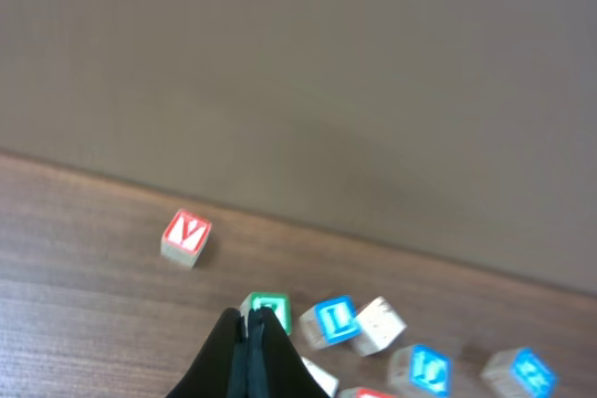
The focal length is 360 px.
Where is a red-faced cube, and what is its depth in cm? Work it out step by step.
Position in the image: (185, 238)
Opposite edges: (173, 260), (196, 215)
Size in the image = sqrt((196 - 173)^2 + (260 - 215)^2) = 51 px
Actual size ≈ 4.2 cm
Depth = focal length * actual size / size in the image = 360 * 4.2 / 51 = 29.6 cm
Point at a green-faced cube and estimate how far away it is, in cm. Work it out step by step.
Position in the image: (265, 297)
Opposite edges: (246, 298), (290, 315)
Size in the image = sqrt((290 - 246)^2 + (315 - 298)^2) = 47 px
Actual size ≈ 3.6 cm
Depth = focal length * actual size / size in the image = 360 * 3.6 / 47 = 27.6 cm
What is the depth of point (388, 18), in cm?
17.6
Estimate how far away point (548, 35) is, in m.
0.17
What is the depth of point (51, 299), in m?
0.27
